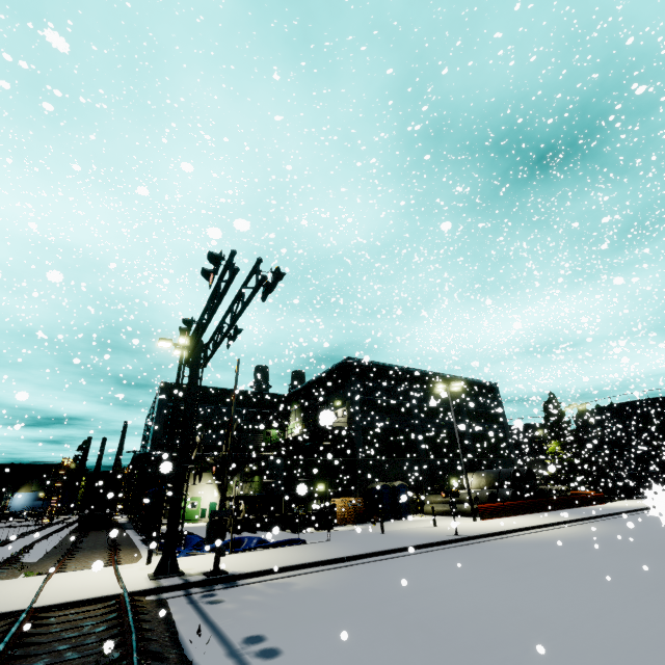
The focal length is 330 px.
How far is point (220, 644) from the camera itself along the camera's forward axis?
6617mm

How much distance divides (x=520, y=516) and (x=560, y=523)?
14.0ft

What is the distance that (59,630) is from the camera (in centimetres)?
744

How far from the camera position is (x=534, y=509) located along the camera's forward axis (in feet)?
87.7

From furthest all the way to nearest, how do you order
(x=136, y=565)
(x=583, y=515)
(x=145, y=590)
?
(x=583, y=515)
(x=136, y=565)
(x=145, y=590)

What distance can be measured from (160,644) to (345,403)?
2781 centimetres

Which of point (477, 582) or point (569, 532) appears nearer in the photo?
point (477, 582)

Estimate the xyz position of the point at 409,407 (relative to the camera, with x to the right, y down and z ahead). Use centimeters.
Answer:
(854, 831, 3669)

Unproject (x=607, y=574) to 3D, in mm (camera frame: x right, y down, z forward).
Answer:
(8375, 7362, 10133)

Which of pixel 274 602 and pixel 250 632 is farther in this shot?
pixel 274 602

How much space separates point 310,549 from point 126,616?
9.17 metres

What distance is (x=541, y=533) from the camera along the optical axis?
18438 millimetres

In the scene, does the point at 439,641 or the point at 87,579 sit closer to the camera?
the point at 439,641

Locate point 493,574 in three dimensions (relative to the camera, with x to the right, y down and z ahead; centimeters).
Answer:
(520, 782, 1077)

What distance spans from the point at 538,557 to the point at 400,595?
287 inches

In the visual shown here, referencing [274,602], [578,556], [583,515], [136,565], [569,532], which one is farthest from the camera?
[583,515]

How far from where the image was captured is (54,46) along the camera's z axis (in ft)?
8.19

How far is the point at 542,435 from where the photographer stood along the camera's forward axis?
183ft

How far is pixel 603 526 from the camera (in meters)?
20.0

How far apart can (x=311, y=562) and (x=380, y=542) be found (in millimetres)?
5033

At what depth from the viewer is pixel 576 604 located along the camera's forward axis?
7844 mm

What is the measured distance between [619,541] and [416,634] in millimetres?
14490

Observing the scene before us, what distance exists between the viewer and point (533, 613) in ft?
24.3
